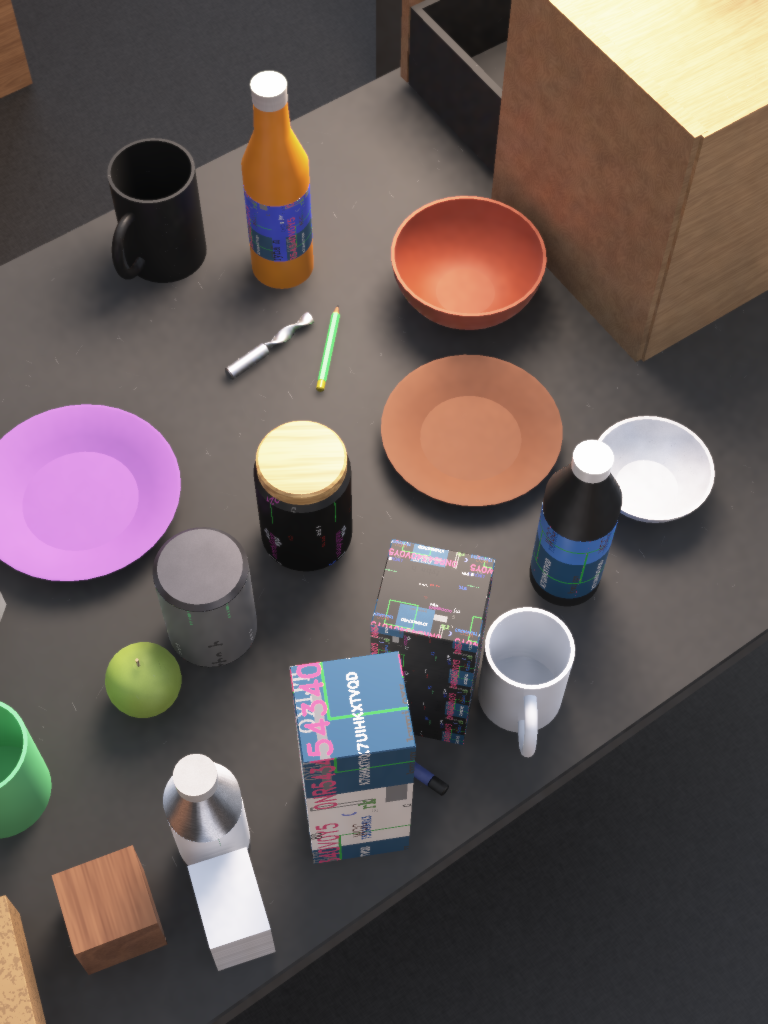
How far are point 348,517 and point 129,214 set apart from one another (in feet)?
1.171

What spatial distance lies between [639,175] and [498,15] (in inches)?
15.89

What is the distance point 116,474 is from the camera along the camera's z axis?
50.80 inches

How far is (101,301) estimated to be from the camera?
1.393 meters

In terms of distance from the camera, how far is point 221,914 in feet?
3.392

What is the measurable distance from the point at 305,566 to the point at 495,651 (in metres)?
0.179

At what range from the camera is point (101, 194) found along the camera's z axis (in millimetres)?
2601

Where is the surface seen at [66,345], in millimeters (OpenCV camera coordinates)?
(-297, -156, 1367)

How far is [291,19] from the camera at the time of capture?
283.3 cm

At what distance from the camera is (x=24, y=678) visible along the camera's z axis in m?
1.195

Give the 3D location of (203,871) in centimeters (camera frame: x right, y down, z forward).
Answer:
(-13.0, 25.8, 104.9)

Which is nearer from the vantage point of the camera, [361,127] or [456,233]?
[456,233]

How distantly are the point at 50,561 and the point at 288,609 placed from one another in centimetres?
20.6

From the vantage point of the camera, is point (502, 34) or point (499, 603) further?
point (502, 34)

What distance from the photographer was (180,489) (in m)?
1.288

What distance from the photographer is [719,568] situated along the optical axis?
1.252 meters

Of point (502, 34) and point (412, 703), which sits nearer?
point (412, 703)
